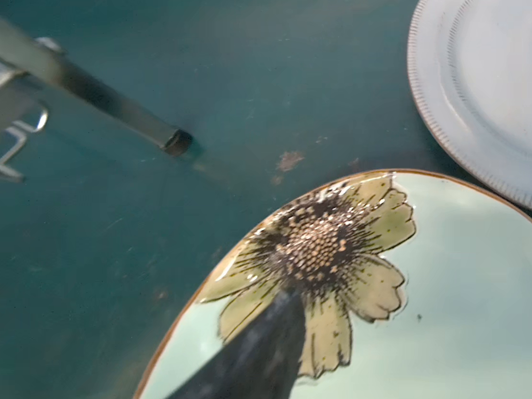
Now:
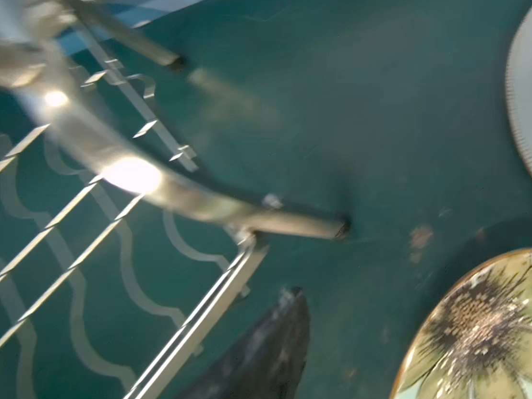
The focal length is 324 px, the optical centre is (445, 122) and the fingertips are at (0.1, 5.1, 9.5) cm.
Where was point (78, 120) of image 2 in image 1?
out of view
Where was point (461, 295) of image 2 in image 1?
[303, 208]
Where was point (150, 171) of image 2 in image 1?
out of view
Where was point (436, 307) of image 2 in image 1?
[270, 216]
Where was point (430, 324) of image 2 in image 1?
[259, 234]
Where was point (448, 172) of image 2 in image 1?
[337, 103]
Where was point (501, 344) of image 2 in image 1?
[340, 273]
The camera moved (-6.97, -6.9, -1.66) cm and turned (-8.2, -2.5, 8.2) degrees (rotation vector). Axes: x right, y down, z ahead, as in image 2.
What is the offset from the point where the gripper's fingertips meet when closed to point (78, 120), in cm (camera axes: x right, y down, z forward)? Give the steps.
In image 1: out of view, so can't triangulate
Estimated depth: about 10.1 cm
Right of the camera = (x - centre x) * depth / focal length = (78 - 445) * 10.1 / 324 = -11.4 cm
Down from the camera = (y - centre y) * depth / focal length = (120 - 122) * 10.1 / 324 = -0.1 cm
From the fingertips = (right, down, depth) - fingertips = (-11.4, -0.1, 10.1) - (0.1, 5.1, 9.5) = (-11.5, -5.2, 0.6) cm
Between the fingers? no
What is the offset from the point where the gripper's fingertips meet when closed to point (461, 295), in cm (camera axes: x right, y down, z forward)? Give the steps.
In image 1: (303, 208)
Lens distortion: small
With the camera's turn undone = (303, 208) rotated by (8.2, 2.5, -8.2) degrees = (333, 176)
Parallax in x = 333 - 461 = -128 px
Pixels from centre = 333 - 445 = -112 px
Depth = (focal length * move right - pixels from centre * move ahead) / parallax = (324 * (-6.97) - (-112) * (-1.66)) / (-128) = (-2258.28 - 185.92) / (-128) = -2444.2 / (-128) = 19.1 cm
Right of the camera: about 1.0 cm
Down from the camera: about 9.5 cm
From the fingertips = (right, down, depth) - fingertips = (1.0, 9.5, 19.1) - (0.1, 5.1, 9.5) = (0.9, 4.4, 9.6) cm
Between the fingers? no
